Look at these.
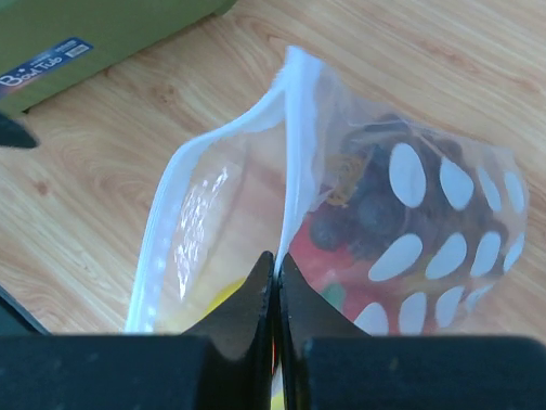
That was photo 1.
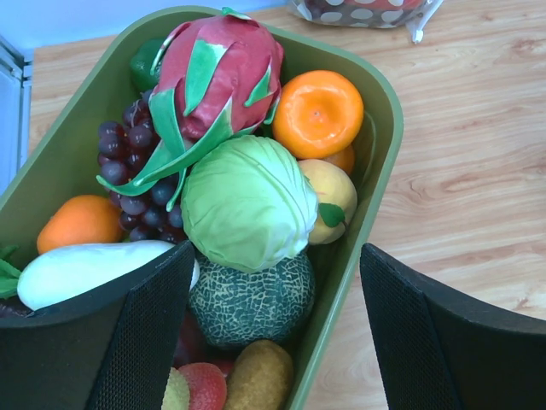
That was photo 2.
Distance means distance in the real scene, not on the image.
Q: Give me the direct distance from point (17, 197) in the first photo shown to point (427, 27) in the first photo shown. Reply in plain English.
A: It's about 450 mm.
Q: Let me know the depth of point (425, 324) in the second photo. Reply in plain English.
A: I'd estimate 83 mm.
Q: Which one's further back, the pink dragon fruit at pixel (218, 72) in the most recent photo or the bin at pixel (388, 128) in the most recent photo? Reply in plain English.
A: Probably the bin.
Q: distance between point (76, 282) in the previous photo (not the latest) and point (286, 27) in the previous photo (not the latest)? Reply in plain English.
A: ~331 mm
